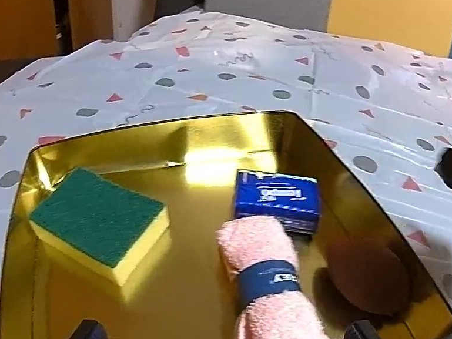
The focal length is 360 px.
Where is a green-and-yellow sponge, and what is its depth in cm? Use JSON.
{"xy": [101, 222], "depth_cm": 26.6}
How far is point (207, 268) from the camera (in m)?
0.278
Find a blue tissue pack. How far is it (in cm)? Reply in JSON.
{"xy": [275, 198], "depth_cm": 29.3}
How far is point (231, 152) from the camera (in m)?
0.381
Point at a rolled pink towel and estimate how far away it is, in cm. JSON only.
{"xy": [271, 304], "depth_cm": 21.3}
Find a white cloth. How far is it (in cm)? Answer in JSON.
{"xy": [292, 90], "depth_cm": 52.8}
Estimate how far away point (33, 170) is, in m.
0.302
